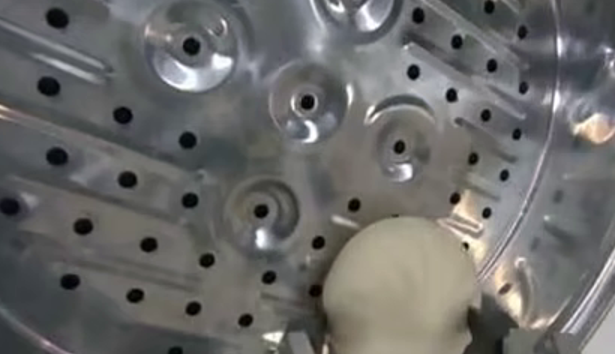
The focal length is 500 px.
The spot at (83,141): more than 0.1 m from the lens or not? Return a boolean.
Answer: true
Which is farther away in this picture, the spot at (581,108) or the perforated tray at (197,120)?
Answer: the spot at (581,108)
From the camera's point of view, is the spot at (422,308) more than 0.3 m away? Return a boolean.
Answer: false
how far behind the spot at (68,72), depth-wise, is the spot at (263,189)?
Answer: ~0.033 m
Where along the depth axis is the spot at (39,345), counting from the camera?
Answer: ~0.199 m
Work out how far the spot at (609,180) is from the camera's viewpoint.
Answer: ~0.222 m
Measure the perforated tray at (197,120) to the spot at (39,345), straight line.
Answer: ~0.104 m
